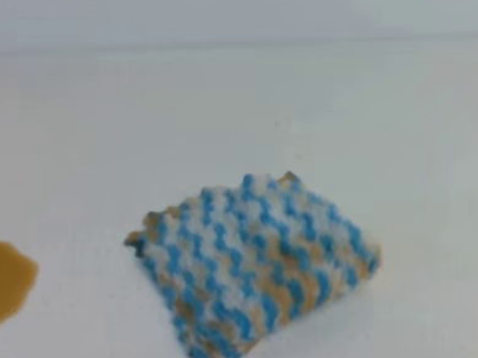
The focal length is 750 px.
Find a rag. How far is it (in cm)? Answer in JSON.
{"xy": [254, 265], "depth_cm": 34.9}
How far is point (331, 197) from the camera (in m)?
0.41
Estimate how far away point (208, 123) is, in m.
0.46
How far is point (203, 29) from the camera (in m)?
0.55
